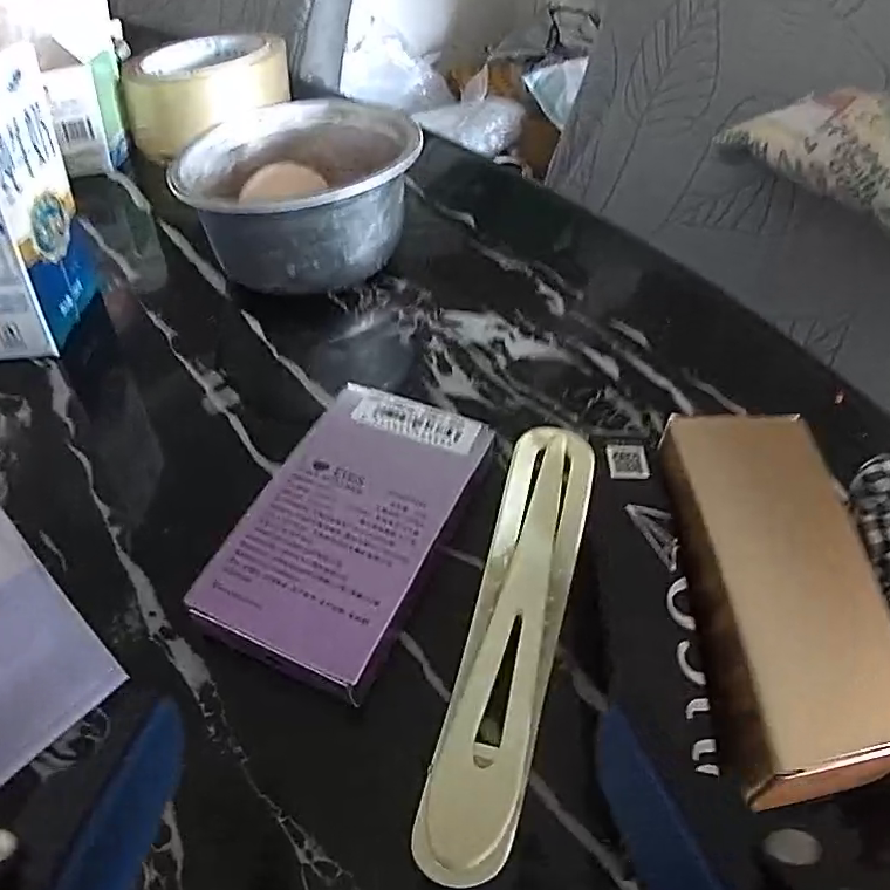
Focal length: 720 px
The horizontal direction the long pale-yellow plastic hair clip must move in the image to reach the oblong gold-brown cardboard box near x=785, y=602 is right.
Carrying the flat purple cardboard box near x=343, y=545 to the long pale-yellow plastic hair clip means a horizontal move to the right in the frame.
